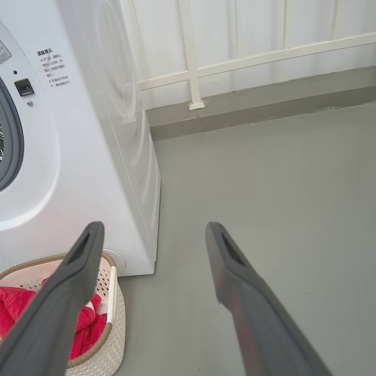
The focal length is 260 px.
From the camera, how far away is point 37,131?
38.6cm

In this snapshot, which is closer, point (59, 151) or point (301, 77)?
point (59, 151)

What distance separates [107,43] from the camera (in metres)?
0.46

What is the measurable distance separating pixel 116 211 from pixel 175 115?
2.712ft

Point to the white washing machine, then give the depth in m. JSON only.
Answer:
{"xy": [73, 171], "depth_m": 0.412}

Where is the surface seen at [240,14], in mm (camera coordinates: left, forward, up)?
(-221, 1116, 730)

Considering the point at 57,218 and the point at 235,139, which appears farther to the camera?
the point at 235,139

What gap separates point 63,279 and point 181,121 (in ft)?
3.74

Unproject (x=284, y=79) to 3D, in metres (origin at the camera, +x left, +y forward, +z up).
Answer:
(-0.468, 1.350, 0.535)

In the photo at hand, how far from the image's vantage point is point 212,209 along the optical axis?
77.5cm

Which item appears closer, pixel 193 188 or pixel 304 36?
pixel 193 188

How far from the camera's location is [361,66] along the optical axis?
1.33 metres

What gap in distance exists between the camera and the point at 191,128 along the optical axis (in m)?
1.19

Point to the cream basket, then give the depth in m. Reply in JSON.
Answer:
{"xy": [113, 292], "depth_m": 0.415}

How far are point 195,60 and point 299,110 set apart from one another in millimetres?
499

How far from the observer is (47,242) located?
0.51 m

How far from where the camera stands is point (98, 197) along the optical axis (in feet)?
1.47

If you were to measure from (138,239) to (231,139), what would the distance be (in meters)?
0.72

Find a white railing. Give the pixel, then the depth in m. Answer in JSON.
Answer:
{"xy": [284, 53], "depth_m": 1.174}

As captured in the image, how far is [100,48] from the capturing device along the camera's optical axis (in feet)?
1.36

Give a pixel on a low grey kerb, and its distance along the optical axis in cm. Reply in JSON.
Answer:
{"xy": [309, 99], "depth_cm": 118.7}

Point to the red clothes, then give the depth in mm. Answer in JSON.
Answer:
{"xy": [2, 308], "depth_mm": 418}
